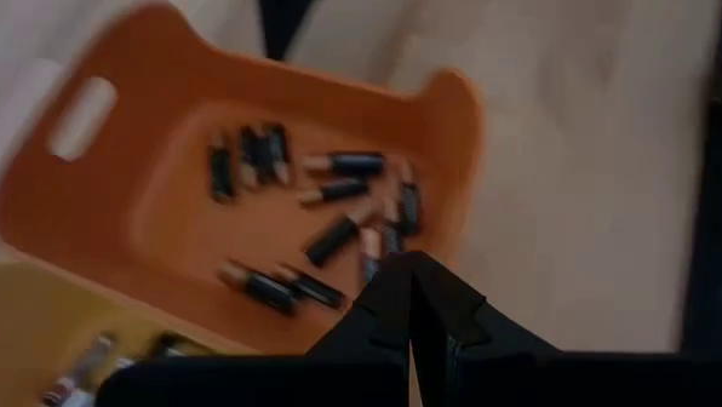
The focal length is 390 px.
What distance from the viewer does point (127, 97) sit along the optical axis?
22.6cm

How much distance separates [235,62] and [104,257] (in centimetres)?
13.4

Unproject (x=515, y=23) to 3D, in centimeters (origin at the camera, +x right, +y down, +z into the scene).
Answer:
(11.1, -12.9, 27.9)

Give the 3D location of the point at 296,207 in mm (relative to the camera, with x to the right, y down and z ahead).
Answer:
(-40, 3, 245)

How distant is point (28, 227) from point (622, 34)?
0.37 metres

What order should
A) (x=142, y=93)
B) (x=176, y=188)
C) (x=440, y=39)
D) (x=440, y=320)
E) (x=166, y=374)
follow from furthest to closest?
(x=440, y=39) > (x=176, y=188) > (x=142, y=93) > (x=440, y=320) > (x=166, y=374)

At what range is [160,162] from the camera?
26.1cm

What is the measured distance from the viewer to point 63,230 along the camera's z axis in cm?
20.0

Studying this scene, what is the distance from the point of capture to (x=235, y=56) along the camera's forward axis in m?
0.23

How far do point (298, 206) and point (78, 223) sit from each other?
11.9 centimetres

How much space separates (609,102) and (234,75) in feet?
0.80

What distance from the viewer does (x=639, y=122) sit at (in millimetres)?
246

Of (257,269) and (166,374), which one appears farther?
(257,269)

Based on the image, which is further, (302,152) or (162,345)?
(302,152)

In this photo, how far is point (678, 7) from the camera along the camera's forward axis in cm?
27.2

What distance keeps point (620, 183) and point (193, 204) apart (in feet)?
0.87

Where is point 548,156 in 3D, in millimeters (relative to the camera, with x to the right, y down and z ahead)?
(117, -29, 244)

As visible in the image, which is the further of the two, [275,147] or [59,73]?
[59,73]

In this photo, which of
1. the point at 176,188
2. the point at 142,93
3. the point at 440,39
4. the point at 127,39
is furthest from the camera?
the point at 440,39

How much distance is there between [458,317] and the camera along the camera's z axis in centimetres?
6.7

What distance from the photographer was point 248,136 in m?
0.26

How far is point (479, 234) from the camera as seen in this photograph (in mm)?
231

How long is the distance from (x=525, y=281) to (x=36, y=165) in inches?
10.16
